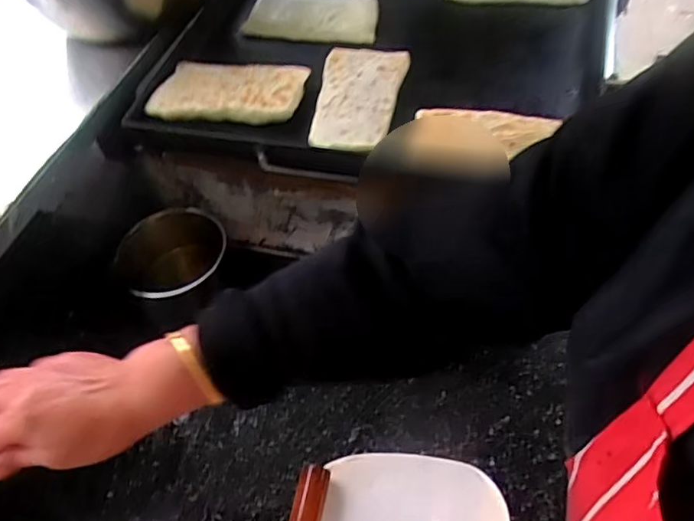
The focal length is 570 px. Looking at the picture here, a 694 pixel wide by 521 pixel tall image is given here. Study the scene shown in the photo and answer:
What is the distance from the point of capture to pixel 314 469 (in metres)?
0.544

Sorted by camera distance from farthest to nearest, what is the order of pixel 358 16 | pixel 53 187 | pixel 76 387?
pixel 53 187 → pixel 358 16 → pixel 76 387

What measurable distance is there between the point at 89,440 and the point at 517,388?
0.437 meters

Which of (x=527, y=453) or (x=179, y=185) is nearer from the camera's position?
(x=527, y=453)

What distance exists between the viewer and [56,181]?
85.0 centimetres

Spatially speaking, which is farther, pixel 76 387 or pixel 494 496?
pixel 494 496

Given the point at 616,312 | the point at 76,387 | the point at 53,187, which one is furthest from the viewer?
the point at 53,187

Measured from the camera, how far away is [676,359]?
0.746 ft

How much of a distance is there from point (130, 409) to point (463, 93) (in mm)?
497

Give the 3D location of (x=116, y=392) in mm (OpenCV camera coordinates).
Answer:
(-156, 90, 378)

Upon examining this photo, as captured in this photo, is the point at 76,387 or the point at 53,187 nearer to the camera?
the point at 76,387

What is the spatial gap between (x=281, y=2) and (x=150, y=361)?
597 mm

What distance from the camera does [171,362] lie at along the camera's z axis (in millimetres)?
378

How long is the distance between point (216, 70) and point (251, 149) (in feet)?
0.456

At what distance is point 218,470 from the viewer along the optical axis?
1.926 ft

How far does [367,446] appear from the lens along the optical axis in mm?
591

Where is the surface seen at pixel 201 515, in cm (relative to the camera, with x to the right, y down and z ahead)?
(-14.7, 25.7, 55.9)

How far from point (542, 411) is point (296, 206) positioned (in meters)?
0.354

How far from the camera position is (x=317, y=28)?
2.398ft

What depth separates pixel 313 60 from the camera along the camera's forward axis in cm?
77.1

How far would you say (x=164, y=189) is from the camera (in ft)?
2.323

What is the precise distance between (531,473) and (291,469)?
0.242 m

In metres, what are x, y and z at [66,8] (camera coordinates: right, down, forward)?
(-0.319, -0.285, 0.647)
